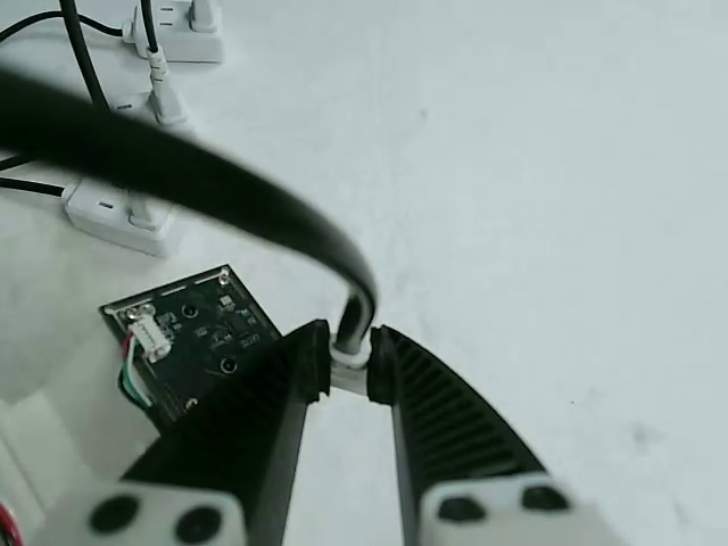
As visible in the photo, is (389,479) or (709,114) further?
(709,114)

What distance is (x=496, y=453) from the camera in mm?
89

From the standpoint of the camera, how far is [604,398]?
0.25 m

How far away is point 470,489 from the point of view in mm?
80

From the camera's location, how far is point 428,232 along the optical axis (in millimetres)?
273

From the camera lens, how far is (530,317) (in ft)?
0.85

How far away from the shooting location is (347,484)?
0.21 metres

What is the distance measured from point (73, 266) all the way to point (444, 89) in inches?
9.06

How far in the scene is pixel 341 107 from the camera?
30.2 cm

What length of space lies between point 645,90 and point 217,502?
0.38 meters

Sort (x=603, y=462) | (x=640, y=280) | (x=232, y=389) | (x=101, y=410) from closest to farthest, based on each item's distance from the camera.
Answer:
(x=232, y=389)
(x=101, y=410)
(x=603, y=462)
(x=640, y=280)

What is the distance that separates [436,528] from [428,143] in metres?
0.26

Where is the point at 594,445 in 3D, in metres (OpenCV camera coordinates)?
(0.100, 0.079, 0.237)

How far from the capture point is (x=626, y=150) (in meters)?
0.32

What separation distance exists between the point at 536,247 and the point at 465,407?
195 millimetres

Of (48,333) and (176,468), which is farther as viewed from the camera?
(48,333)

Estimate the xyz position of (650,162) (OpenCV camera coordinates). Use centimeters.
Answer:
(17.1, -7.0, 32.2)
